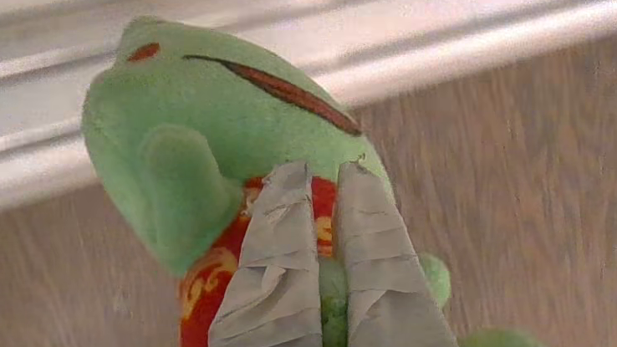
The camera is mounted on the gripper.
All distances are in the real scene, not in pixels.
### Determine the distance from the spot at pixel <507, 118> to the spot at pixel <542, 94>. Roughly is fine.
Roughly 2 in in a straight line.

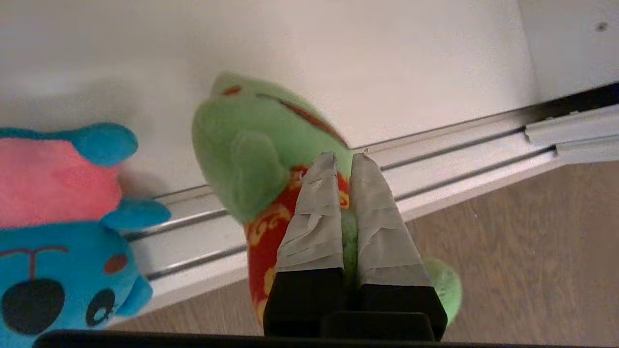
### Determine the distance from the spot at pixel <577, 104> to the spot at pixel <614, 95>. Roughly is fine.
Roughly 2 in in a straight line.

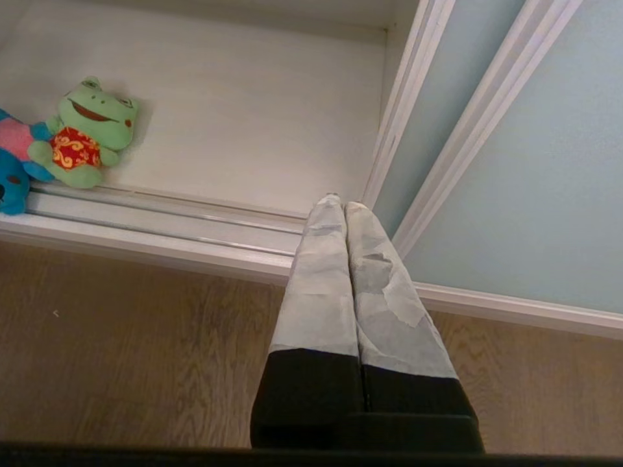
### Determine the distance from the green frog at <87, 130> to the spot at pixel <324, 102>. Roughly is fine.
Roughly 18 in in a straight line.

